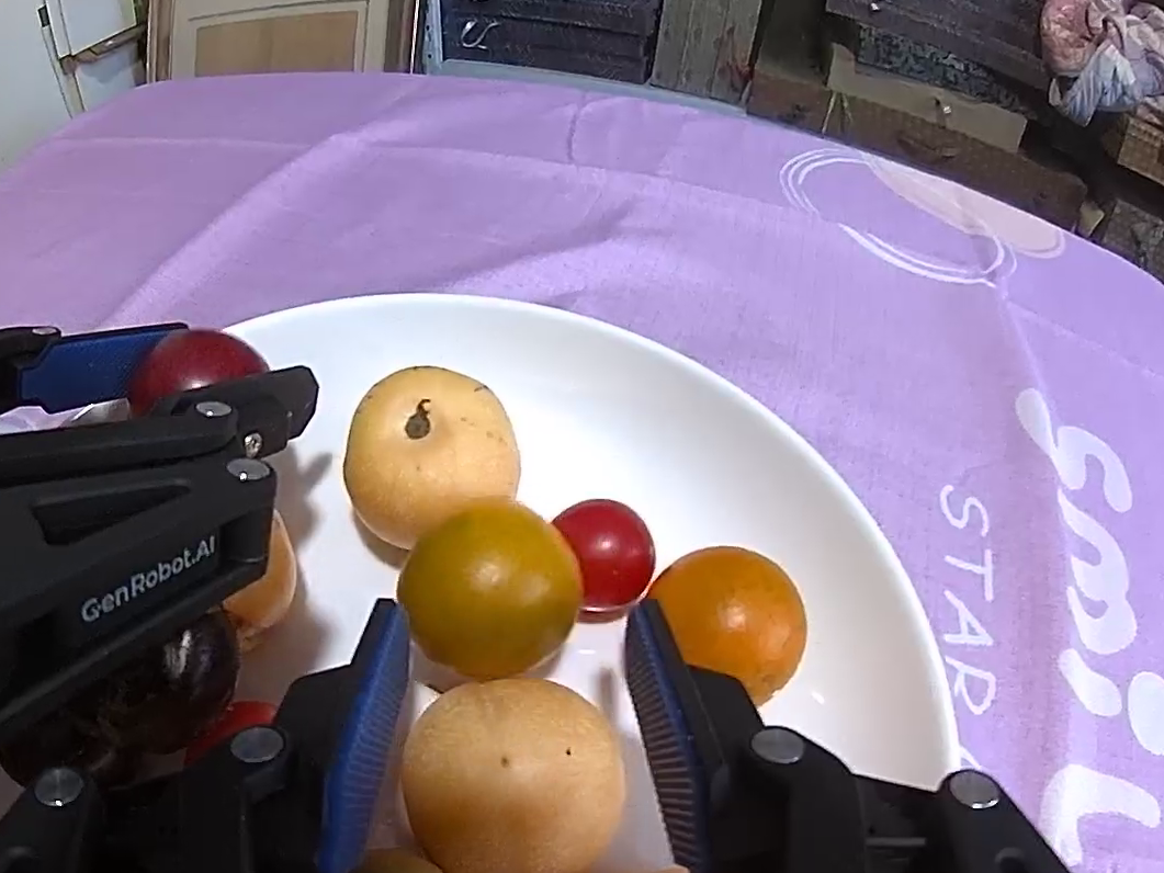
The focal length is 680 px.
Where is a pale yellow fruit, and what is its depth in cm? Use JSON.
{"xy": [433, 453], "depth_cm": 15.7}
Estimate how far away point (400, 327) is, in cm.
20.1
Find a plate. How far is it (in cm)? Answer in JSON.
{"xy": [635, 343], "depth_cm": 19.0}
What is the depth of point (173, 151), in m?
0.391
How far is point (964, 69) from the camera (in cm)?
75.1
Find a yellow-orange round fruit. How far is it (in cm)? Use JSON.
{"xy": [489, 587], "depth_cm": 13.3}
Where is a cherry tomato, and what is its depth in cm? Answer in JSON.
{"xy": [606, 554], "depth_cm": 15.3}
